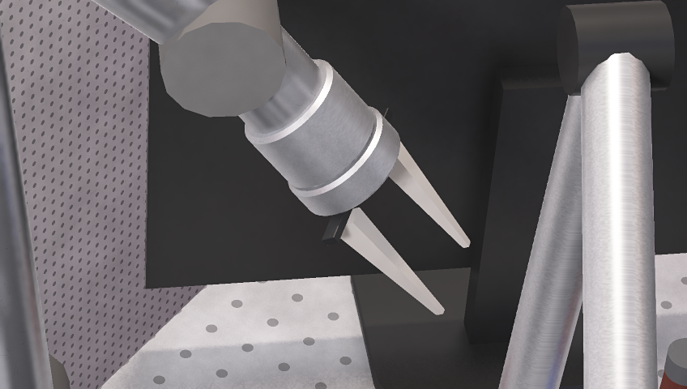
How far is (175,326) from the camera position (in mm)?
2190

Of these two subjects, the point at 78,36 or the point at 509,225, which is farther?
the point at 78,36

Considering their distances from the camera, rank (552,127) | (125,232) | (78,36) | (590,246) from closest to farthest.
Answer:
(590,246)
(552,127)
(78,36)
(125,232)

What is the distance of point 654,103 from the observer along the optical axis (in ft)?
6.787

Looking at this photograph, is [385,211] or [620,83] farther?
[385,211]

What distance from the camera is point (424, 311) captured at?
2.206m

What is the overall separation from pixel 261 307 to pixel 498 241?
222mm

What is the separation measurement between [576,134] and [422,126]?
367mm

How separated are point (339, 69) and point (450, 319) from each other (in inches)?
11.69

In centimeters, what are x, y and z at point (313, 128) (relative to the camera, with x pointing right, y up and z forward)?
(-1.9, 4.2, 173.1)

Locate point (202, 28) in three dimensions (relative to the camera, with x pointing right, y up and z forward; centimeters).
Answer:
(-8.6, 10.2, 166.6)

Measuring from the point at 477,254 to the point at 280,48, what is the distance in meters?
0.488

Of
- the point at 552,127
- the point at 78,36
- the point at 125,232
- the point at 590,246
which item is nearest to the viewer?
the point at 590,246

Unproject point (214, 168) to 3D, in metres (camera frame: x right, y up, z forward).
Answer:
(-0.097, 0.020, 2.043)

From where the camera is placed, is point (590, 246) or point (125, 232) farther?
point (125, 232)

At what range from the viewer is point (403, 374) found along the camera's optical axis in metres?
2.153

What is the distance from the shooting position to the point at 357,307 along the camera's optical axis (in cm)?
220.9

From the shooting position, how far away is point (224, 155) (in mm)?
2035

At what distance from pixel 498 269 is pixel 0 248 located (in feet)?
1.678

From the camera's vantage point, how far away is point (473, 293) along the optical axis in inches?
84.77

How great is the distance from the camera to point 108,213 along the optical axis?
259.4cm

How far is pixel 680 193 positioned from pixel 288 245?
12.35 inches

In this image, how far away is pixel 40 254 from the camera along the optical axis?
2509 mm
